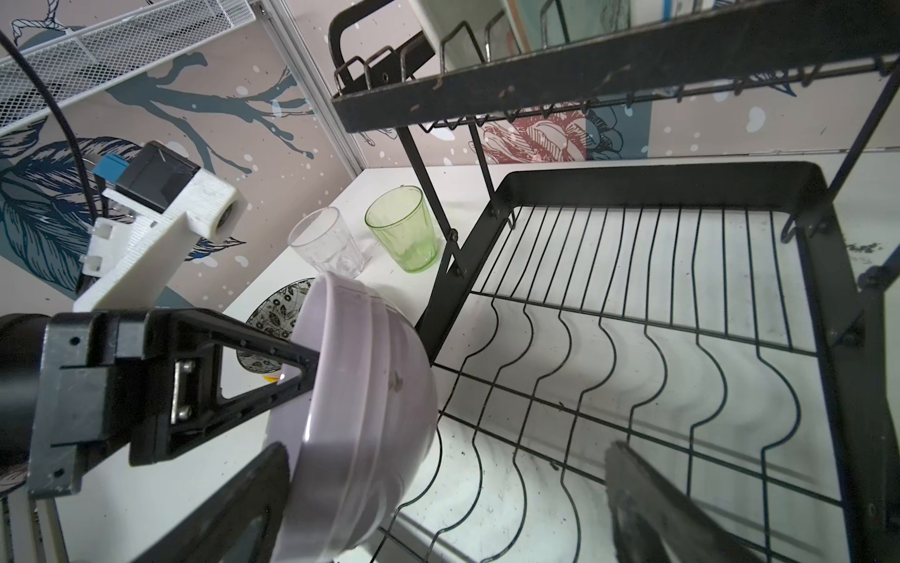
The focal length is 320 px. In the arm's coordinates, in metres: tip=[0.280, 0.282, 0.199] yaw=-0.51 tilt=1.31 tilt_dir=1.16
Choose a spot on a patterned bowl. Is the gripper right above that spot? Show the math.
Patterned bowl: at (273, 317)
Going straight down, the gripper lands at: (536, 556)
Offset right in the image ≈ -0.260 m
Offset up in the image ≈ 0.214 m
Image right, in the arm's axes = (cos(yaw), sin(yaw)) = (cos(-0.51), sin(-0.51)) = (0.873, -0.488)
Image up, in the arm's axes = (-sin(yaw), cos(yaw)) = (0.488, 0.873)
Move = offset right · image right + offset up · image up = -0.260 · (0.873, -0.488) + 0.214 · (0.488, 0.873) = (-0.123, 0.314) m
Target = tip + move = (0.280, 0.282) + (-0.123, 0.314) = (0.157, 0.596) m
Distance to move = √((-0.123)² + 0.314²) = 0.337 m
Lined up (within 0.02 m)? 0.337 ≥ 0.02, so no
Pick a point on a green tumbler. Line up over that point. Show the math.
Green tumbler: at (410, 249)
Going straight down, the gripper lands at: (536, 556)
Offset right in the image ≈ -0.095 m
Offset up in the image ≈ 0.292 m
Image right, in the arm's axes = (cos(yaw), sin(yaw)) = (cos(-0.51), sin(-0.51)) = (0.873, -0.488)
Image up, in the arm's axes = (-sin(yaw), cos(yaw)) = (0.488, 0.873)
Move = offset right · image right + offset up · image up = -0.095 · (0.873, -0.488) + 0.292 · (0.488, 0.873) = (0.060, 0.301) m
Target = tip + move = (0.280, 0.282) + (0.060, 0.301) = (0.340, 0.583) m
Distance to move = √(0.060² + 0.301²) = 0.307 m
Lined up before the move (within 0.02 m)? 0.307 ≥ 0.02, so no
